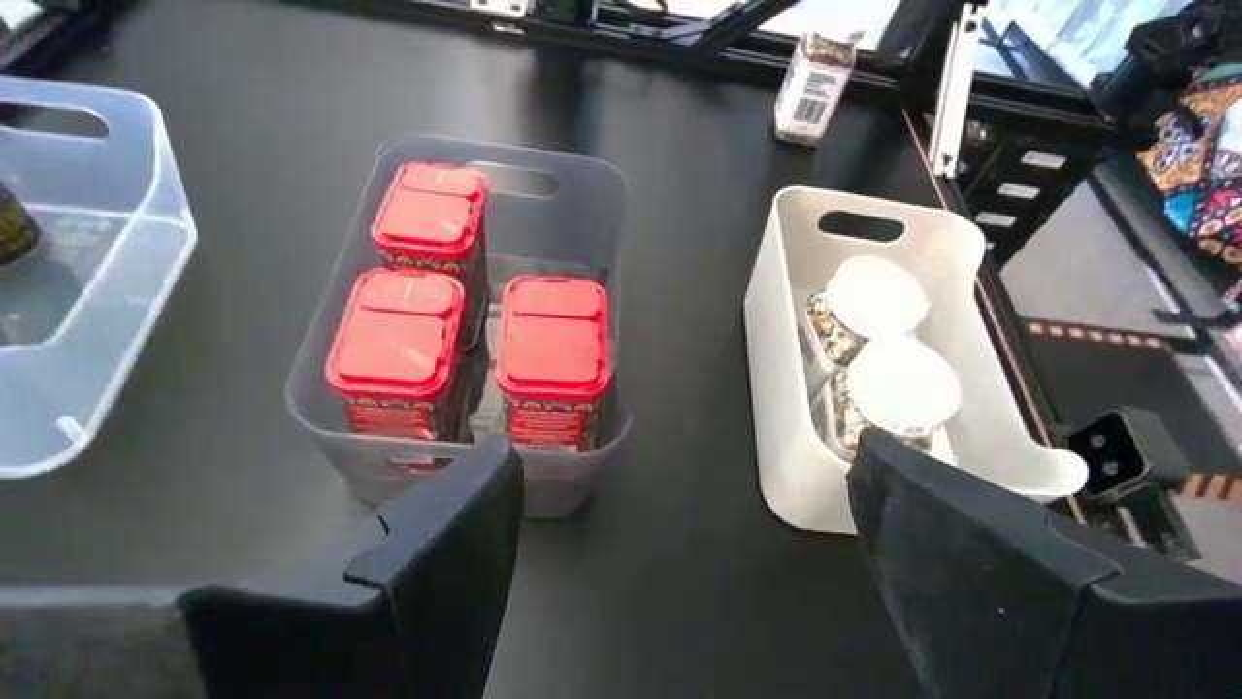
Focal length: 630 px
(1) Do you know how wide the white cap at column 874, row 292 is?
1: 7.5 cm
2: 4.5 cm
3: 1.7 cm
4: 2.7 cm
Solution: 2
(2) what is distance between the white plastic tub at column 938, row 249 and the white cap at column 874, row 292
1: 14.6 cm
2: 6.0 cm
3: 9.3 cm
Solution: 1
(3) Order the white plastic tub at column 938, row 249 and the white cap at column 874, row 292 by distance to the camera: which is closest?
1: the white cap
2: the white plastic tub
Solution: 1
